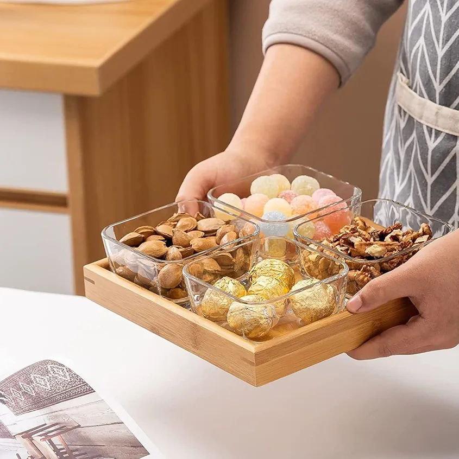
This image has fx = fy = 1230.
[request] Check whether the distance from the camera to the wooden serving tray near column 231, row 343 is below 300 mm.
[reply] no
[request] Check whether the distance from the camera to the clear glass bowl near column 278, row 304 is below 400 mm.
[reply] no
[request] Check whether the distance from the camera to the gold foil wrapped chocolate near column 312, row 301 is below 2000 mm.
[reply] yes
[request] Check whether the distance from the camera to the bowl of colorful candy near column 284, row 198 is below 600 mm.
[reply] no
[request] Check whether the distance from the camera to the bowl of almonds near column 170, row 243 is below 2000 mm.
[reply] yes
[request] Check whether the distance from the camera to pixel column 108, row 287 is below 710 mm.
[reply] no
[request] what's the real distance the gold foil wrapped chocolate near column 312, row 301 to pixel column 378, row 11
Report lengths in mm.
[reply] Approximately 434 mm.
